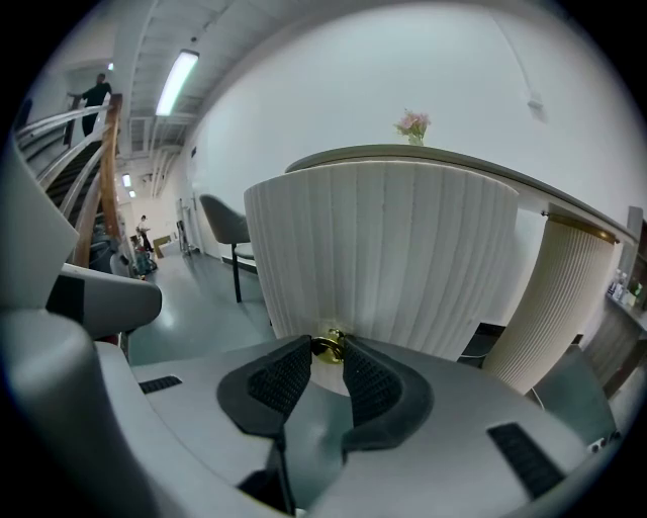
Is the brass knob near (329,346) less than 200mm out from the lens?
Yes.

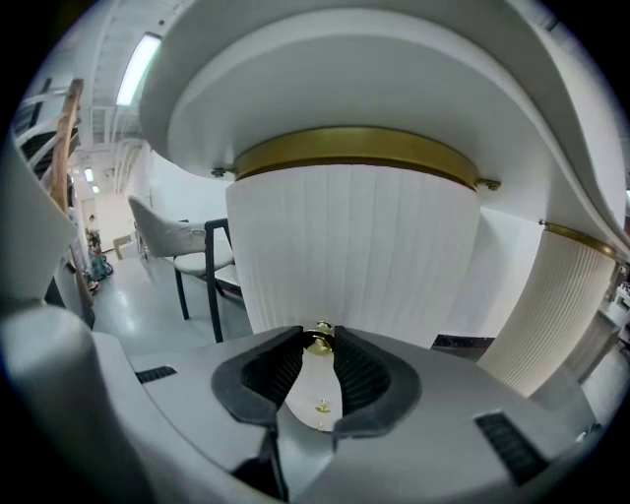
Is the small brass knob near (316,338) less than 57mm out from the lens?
No.

